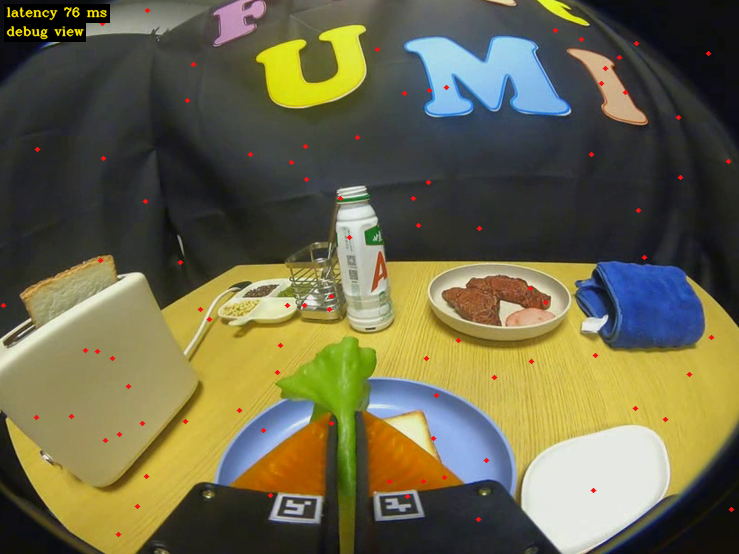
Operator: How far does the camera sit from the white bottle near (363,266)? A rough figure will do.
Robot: 14 in or so.
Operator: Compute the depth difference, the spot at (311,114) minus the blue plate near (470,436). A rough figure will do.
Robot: About 18 in further away.
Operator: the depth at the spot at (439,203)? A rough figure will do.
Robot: About 25 in from the camera.
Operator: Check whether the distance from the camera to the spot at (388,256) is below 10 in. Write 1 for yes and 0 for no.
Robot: 0
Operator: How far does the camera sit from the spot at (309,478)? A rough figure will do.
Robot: It's 3 in away.
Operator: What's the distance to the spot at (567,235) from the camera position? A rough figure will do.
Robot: Looks like 23 in.
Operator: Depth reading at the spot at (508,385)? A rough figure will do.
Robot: 10 in or so.
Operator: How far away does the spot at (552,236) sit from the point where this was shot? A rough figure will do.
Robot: The camera is 24 in from the spot at (552,236).
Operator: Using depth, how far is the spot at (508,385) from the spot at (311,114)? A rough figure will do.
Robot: Around 30 in.
